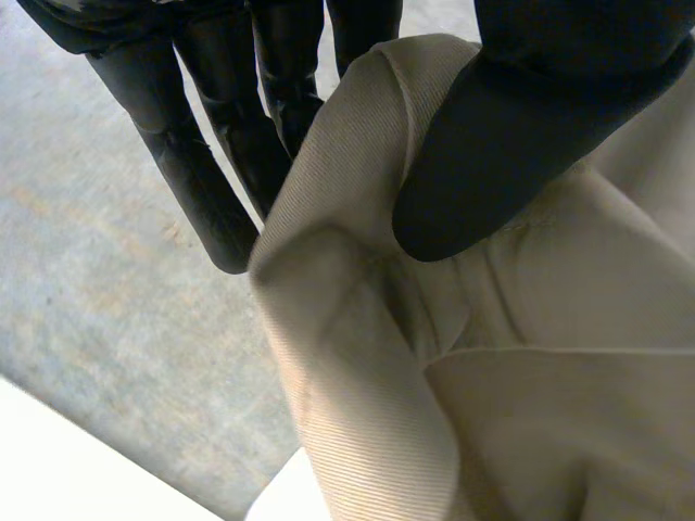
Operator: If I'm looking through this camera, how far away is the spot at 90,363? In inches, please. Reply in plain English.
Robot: The spot at 90,363 appears at a camera distance of 25.8 inches.
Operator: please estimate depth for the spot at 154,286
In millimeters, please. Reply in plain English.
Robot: The spot at 154,286 lies at roughly 670 millimeters from the camera.
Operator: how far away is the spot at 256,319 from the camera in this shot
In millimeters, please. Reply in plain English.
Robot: The camera is separated from the spot at 256,319 by 721 millimeters.
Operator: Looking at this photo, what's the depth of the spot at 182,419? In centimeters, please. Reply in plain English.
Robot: From where the picture was taken, the spot at 182,419 is about 70.4 centimeters away.
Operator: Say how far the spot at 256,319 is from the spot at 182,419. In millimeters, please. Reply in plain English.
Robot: The spot at 256,319 and the spot at 182,419 are 204 millimeters apart.
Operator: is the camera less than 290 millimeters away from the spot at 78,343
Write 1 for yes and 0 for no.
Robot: 0
